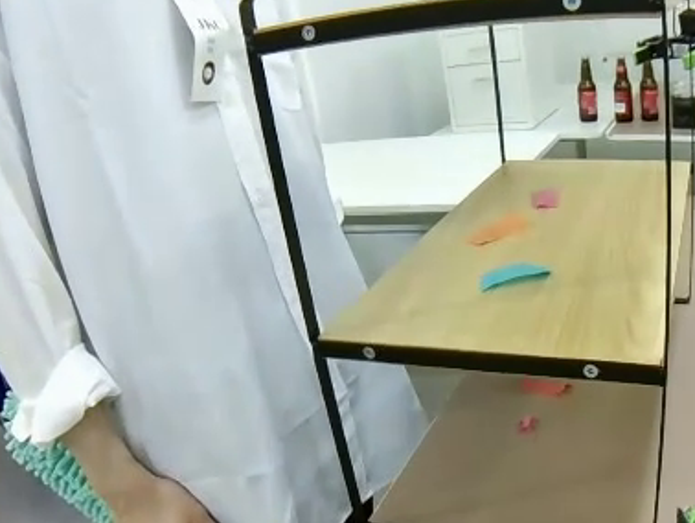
Find the distance between the surface at (572, 179) and the camera.
(A) 608 millimeters
(B) 346 millimeters
(C) 197 millimeters
(D) 1069 millimeters
A
How far is the surface at (361, 80) from where the picture was taken?
(A) 4402 millimeters
(B) 2263 millimeters
(C) 598 millimeters
(D) 1163 millimeters
B
How far into the scene is the surface at (260, 201), counting from the camera?
(A) 904 millimeters
(B) 1300 millimeters
(C) 1871 millimeters
(D) 628 millimeters
D
